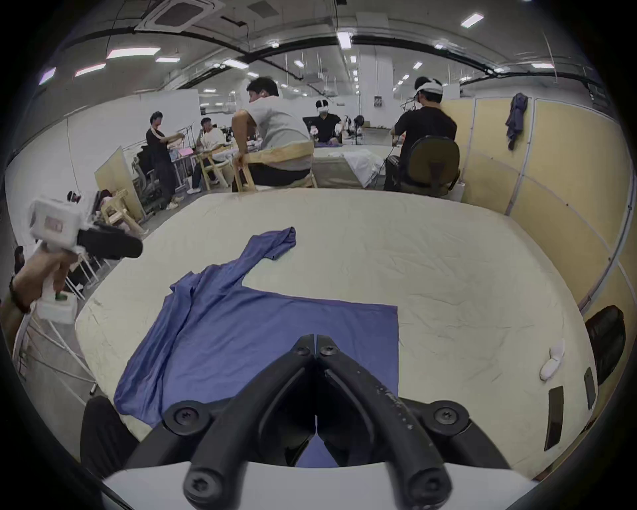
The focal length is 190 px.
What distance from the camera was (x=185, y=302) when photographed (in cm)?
38.8

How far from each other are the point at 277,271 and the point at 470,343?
48.4 centimetres

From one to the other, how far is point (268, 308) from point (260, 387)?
343 millimetres

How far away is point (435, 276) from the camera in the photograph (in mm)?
420

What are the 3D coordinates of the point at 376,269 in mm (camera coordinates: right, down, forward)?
(145, 34, 461)

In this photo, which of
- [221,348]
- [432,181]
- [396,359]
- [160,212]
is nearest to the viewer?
[396,359]

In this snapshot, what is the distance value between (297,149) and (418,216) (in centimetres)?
79.7

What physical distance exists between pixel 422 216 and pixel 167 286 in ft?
3.07

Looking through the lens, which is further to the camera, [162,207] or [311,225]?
[162,207]

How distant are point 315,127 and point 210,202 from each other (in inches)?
94.88

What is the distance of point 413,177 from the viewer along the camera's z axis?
1161 millimetres

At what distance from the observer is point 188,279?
1.472 feet

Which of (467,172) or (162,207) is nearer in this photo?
(467,172)

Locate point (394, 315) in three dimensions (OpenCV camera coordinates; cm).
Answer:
(15.5, 12.2, 35.1)

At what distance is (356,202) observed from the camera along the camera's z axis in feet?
2.58

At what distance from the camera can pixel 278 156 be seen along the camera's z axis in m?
0.98

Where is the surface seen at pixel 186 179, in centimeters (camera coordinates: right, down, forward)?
(-261.1, -150.6, 293.3)

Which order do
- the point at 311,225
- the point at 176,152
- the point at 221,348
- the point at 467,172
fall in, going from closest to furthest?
the point at 221,348
the point at 311,225
the point at 467,172
the point at 176,152

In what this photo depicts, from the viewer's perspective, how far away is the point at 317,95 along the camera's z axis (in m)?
5.25

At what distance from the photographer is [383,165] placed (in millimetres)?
1630

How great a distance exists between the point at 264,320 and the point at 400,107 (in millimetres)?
6823

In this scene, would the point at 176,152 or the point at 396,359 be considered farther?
the point at 176,152

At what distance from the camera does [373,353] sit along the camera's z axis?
0.972ft
